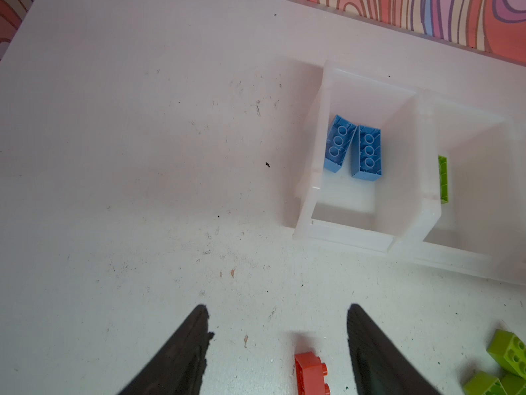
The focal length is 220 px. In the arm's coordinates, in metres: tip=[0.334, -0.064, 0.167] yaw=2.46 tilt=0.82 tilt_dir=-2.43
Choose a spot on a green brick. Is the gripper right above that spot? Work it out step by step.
Green brick: pixel (508, 351)
Going straight down, the gripper lands at: (248, 293)
Gap right in the image: about 0.296 m
Gap up in the image: about -0.063 m
Image right, in the arm's axes = (cos(yaw), sin(yaw)) = (cos(2.46), sin(2.46)) = (-0.777, 0.630)
Image up, in the arm's axes = (-sin(yaw), cos(yaw)) = (-0.630, -0.777)
Move = gap right * image right + gap up * image up = 0.296 * (-0.777, 0.630) + (-0.063) * (-0.630, -0.777) = (-0.190, 0.235) m
Target = tip + move = (0.334, -0.064) + (-0.190, 0.235) = (0.144, 0.171) m
Distance to move = sqrt((-0.190)^2 + 0.235^2) = 0.302 m
Lined up (within 0.02 m)? 0.302 >= 0.02, so no
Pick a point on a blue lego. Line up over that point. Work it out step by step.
Blue lego: pixel (343, 128)
Going straight down, the gripper lands at: (248, 293)
Gap right in the image: about 0.114 m
Gap up in the image: about 0.185 m
Image right, in the arm's axes = (cos(yaw), sin(yaw)) = (cos(2.46), sin(2.46)) = (-0.777, 0.630)
Image up, in the arm's axes = (-sin(yaw), cos(yaw)) = (-0.630, -0.777)
Move = gap right * image right + gap up * image up = 0.114 * (-0.777, 0.630) + 0.185 * (-0.630, -0.777) = (-0.205, -0.072) m
Target = tip + move = (0.334, -0.064) + (-0.205, -0.072) = (0.129, -0.136) m
Distance to move = sqrt((-0.205)^2 + (-0.072)^2) = 0.217 m
Lined up already (within 0.02 m)? 0.217 >= 0.02, so no
